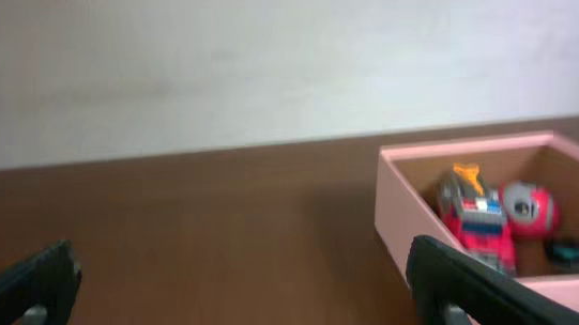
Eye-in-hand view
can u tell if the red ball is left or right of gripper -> right
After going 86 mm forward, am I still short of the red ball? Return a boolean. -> true
